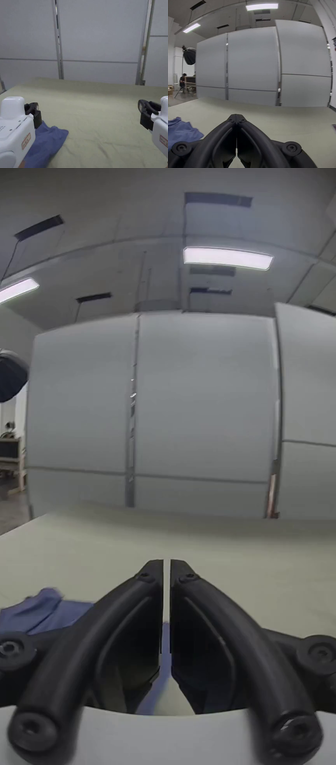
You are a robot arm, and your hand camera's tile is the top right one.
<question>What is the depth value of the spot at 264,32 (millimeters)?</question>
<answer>1340 millimeters.</answer>
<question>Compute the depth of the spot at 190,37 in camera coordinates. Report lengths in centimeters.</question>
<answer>506.3 centimeters.</answer>
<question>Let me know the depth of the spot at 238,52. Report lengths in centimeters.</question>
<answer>147.1 centimeters.</answer>
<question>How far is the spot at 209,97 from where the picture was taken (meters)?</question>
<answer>1.246 meters.</answer>
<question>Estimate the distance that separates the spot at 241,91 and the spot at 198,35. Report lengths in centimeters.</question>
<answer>879.7 centimeters.</answer>
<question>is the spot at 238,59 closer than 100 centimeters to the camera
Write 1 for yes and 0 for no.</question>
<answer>0</answer>
